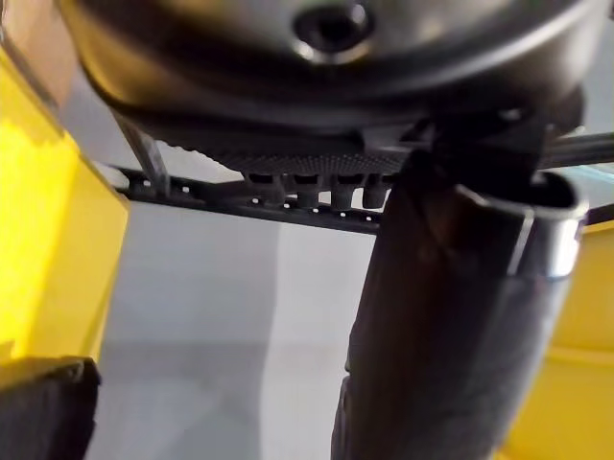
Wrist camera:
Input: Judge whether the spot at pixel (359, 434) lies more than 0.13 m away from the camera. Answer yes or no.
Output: No.
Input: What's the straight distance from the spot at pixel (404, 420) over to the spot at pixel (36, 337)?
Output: Approximately 0.334 m.
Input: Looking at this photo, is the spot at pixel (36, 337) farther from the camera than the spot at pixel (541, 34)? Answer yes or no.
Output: Yes.
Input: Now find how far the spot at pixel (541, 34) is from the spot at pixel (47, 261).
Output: Approximately 0.355 m.
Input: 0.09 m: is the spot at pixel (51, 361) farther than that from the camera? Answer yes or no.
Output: Yes.
